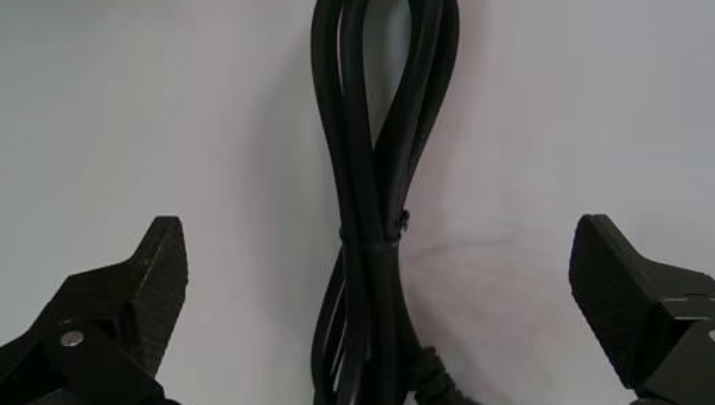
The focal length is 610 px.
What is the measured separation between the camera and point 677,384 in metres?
0.092

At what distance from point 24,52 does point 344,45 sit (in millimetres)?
172

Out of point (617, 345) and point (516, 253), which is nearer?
point (617, 345)

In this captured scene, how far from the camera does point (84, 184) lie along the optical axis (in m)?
0.274

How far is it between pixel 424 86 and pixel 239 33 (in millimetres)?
82

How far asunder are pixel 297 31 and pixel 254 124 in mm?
39

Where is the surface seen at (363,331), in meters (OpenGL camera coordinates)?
(0.002, -0.043, -0.205)

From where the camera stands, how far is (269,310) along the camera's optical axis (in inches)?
10.02

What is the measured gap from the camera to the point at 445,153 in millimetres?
212

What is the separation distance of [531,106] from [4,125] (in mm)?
240

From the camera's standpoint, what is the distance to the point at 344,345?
0.212 m

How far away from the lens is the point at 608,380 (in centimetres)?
21.1

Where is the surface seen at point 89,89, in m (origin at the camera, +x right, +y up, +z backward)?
(-0.117, 0.049, -0.262)

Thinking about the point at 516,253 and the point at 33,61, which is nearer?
the point at 516,253

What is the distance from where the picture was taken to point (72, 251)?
287 millimetres

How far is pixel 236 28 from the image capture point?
0.751 ft

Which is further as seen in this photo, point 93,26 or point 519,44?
point 93,26

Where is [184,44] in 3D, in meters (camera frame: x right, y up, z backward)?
(-0.068, 0.062, -0.239)

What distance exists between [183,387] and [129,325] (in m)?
0.178

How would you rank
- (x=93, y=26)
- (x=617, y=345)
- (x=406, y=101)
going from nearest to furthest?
1. (x=617, y=345)
2. (x=406, y=101)
3. (x=93, y=26)

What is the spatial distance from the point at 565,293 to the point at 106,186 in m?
0.197

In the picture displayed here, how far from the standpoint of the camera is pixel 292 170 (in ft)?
0.770

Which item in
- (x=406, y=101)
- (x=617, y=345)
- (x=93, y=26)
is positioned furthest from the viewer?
(x=93, y=26)
